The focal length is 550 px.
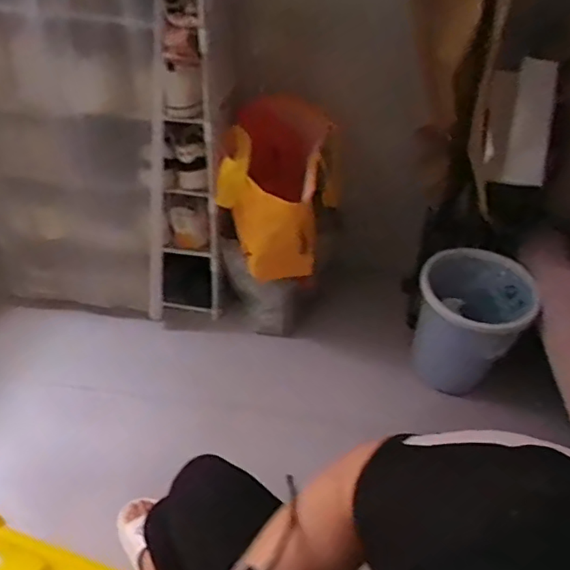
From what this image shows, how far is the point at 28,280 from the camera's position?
1.289 meters

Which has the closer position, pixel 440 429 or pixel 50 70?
pixel 50 70

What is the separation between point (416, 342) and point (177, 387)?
59.7 centimetres

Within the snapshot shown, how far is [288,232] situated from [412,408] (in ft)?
1.797

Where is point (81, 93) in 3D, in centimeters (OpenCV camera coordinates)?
(-37.7, -35.4, 101.6)

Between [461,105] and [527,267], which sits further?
[527,267]

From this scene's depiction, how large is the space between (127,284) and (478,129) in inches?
32.46

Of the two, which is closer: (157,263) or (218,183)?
(218,183)

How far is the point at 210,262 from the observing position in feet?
4.226

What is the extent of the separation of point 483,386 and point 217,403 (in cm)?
62.9

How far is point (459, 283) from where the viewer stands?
127.9cm

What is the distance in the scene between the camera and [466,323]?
1.123 metres

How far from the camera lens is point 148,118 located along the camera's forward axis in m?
1.020

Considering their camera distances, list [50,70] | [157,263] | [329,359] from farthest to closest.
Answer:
[329,359], [157,263], [50,70]

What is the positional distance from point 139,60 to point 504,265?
0.872 metres

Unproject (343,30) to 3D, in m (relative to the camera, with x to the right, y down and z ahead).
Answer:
(0.144, -0.627, 1.351)

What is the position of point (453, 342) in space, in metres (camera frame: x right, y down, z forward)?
(0.368, 0.126, 1.199)

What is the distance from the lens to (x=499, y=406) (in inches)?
48.27

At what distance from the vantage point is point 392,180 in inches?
57.18

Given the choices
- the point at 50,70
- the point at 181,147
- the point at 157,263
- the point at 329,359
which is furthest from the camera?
the point at 329,359

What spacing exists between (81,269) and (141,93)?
0.469 m

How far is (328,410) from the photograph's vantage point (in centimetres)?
136.0

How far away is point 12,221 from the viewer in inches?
47.57
